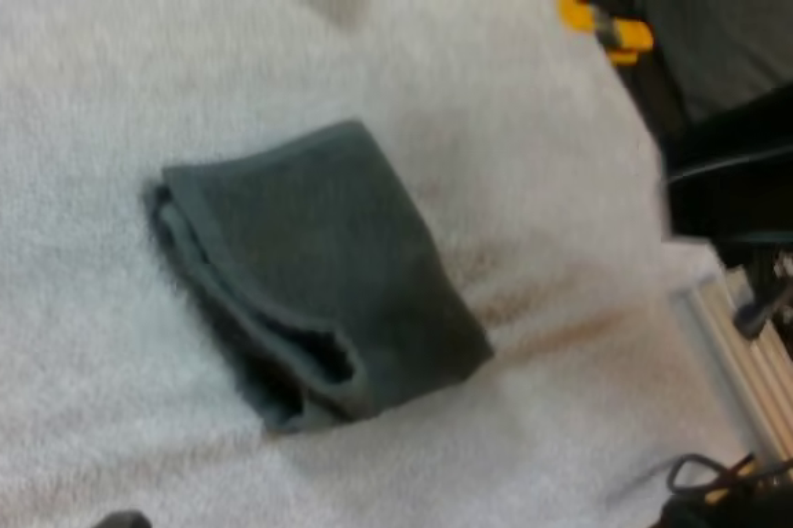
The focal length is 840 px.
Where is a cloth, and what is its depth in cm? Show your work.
Position in the image: (302, 239)
Opposite edges: (252, 156), (387, 407)
Size in pixels = sqrt((387 - 252)**2 + (407 - 156)**2) = 285 px
Actual size ~ 15.3 cm
Depth = focal length * actual size / size in pixels = 840 * 15.3 / 285 = 45.1 cm
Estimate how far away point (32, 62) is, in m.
0.400
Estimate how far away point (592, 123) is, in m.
0.660
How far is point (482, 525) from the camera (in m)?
0.443
